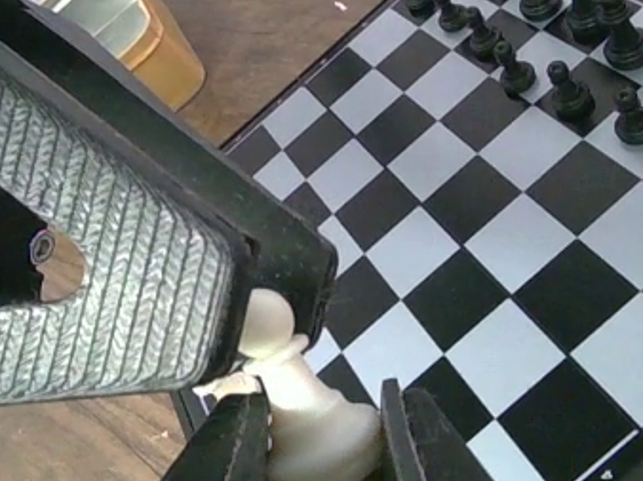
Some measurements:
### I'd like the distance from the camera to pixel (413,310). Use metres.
0.295m from the camera.

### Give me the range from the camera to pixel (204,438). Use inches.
About 3.1in.

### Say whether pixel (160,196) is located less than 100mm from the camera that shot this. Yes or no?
Yes

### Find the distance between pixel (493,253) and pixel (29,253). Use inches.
Just about 7.8in.

